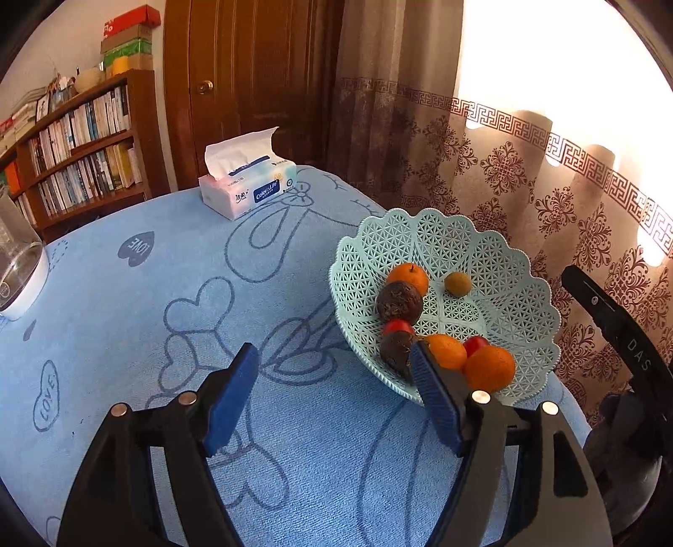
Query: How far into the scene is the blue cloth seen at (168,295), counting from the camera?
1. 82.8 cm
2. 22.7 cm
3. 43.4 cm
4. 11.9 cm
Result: 2.
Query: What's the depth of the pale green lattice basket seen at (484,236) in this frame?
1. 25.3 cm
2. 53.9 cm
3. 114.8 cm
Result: 1.
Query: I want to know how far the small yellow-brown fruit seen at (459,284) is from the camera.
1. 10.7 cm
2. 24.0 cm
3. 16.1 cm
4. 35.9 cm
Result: 2.
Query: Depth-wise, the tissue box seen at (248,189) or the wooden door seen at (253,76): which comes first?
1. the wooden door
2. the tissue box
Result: 2.
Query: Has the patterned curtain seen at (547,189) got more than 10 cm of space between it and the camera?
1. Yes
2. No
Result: 1.
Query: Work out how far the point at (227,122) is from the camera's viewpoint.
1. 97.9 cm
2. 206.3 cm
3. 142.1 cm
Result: 1.
